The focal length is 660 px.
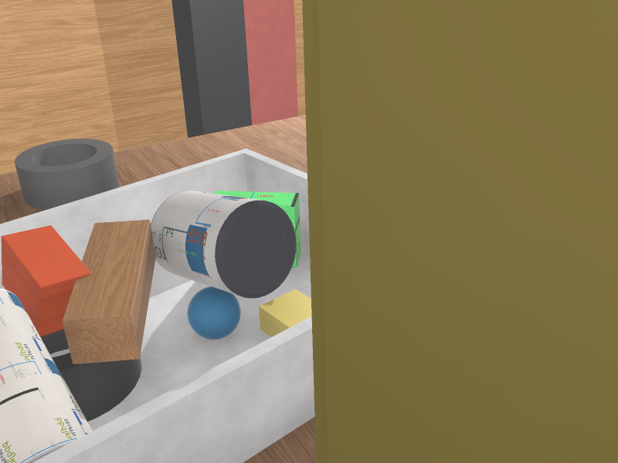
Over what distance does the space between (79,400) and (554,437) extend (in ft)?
1.03

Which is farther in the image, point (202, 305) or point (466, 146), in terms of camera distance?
point (202, 305)

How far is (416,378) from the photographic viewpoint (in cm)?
28.3

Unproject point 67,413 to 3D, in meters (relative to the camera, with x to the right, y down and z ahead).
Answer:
(-0.133, 0.101, 0.366)

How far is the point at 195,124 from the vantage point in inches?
86.22

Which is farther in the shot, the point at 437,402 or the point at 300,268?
the point at 300,268

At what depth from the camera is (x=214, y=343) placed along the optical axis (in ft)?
1.75

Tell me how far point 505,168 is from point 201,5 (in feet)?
6.27

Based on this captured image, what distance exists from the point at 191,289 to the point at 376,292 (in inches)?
14.10

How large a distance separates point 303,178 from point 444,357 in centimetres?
39.4

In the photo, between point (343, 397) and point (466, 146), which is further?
point (343, 397)

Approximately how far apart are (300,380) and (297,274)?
7.78 inches

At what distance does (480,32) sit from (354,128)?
0.194 feet

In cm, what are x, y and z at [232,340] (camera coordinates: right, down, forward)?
(-6.1, 8.8, 53.6)

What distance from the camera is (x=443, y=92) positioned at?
224mm

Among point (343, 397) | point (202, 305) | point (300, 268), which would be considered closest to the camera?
point (343, 397)

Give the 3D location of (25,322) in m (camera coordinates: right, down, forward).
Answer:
(-0.172, 0.055, 0.402)

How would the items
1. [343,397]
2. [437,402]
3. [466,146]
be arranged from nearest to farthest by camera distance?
[466,146] < [437,402] < [343,397]

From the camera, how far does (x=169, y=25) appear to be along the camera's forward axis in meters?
2.73

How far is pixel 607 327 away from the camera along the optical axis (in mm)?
229

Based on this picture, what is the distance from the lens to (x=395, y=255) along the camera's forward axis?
0.861 ft

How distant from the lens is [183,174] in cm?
67.0

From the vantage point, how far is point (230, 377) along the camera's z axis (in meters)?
0.39
